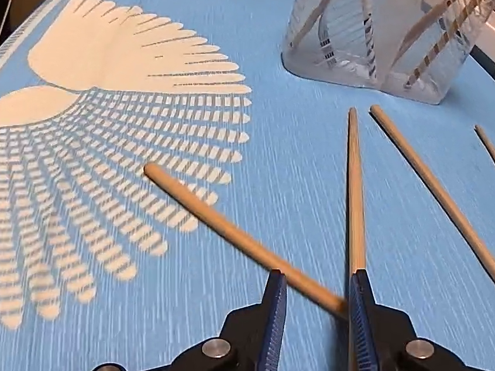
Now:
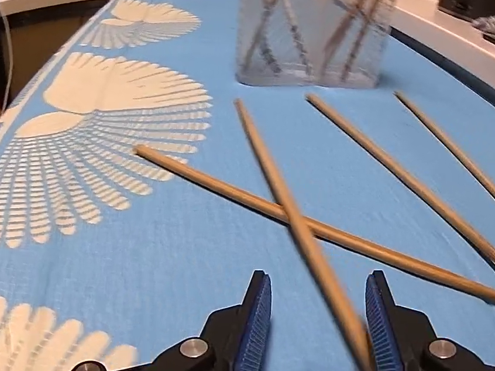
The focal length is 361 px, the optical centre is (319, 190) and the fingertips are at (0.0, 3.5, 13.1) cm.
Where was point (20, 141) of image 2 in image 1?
out of view
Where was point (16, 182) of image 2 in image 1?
out of view
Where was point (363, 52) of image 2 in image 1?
[438, 62]
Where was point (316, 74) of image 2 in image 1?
[381, 76]
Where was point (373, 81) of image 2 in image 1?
[441, 96]
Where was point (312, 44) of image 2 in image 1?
[383, 40]
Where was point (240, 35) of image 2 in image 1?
[297, 8]
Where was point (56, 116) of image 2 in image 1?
[40, 92]
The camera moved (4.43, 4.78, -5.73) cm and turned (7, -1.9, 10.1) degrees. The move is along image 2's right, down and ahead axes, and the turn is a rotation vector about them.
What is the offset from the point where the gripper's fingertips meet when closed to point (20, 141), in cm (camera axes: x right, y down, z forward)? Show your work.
In image 1: out of view, so can't triangulate
Estimated depth: about 17.9 cm
Right of the camera: about -20.1 cm
Down from the camera: about -3.2 cm
Offset = (right, down, depth) - fingertips = (-20.1, -3.2, 17.9) - (0.0, 3.5, 13.1) = (-20.1, -6.7, 4.8) cm
If I closed now, would that point be between the fingertips? no
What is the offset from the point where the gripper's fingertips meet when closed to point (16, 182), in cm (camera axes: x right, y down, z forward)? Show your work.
In image 1: out of view, so can't triangulate
Estimated depth: about 15.4 cm
Right of the camera: about -17.6 cm
Down from the camera: about -0.5 cm
Offset = (right, down, depth) - fingertips = (-17.6, -0.5, 15.4) - (0.0, 3.5, 13.1) = (-17.6, -4.0, 2.3) cm
If I closed now, would that point be between the fingertips? no
